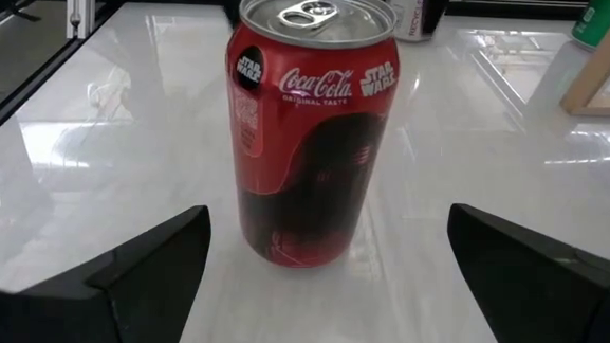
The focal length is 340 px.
Of the spot at pixel column 531, row 138 and the spot at pixel column 554, row 69, the lower depth value goes to the spot at pixel column 531, row 138.
As the crow flies, the spot at pixel column 469, row 109 to the spot at pixel column 554, row 69 is 0.143 meters.
The spot at pixel column 469, row 109 lies at roughly 0.302 meters from the camera.
